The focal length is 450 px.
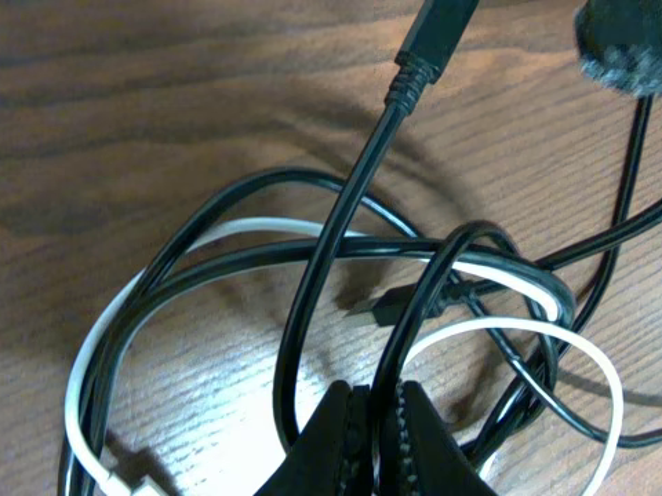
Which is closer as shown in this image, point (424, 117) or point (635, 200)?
point (424, 117)

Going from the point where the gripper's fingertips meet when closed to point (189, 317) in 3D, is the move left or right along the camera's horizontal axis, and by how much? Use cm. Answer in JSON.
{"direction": "left", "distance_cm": 5.1}

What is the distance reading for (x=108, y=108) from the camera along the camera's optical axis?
0.441ft

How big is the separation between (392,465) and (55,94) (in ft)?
0.426

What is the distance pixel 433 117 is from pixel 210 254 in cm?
9.0

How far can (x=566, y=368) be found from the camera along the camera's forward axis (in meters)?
0.174

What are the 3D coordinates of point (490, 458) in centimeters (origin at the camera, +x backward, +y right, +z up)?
(-16.4, 6.1, -8.0)

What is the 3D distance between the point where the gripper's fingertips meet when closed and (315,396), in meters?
0.059

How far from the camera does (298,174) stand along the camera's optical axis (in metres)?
0.146

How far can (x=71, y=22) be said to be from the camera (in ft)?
0.432

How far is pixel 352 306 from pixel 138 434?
75 mm

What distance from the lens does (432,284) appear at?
0.098m

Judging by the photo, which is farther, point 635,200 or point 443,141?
point 635,200

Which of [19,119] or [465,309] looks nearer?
[19,119]

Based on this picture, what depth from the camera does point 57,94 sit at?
13.1 cm

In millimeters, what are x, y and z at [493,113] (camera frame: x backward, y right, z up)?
(-163, 61, 51)

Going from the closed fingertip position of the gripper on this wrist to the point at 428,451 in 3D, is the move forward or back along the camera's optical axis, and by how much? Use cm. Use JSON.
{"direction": "back", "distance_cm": 3.1}

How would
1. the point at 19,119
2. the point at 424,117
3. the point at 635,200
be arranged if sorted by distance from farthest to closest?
the point at 635,200 > the point at 424,117 > the point at 19,119

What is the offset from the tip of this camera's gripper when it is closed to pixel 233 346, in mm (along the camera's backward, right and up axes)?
(-49, -39, 3)

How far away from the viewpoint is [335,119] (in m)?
0.150

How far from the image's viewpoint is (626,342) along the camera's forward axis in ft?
0.596

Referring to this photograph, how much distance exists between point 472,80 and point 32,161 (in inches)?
5.60

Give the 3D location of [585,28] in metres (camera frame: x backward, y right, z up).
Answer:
(-0.086, 0.052, 0.045)

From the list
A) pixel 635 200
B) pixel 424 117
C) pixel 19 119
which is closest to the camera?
pixel 19 119

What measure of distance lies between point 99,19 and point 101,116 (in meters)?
0.027

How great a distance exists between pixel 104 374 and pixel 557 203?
6.59 inches

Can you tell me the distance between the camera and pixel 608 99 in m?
0.176
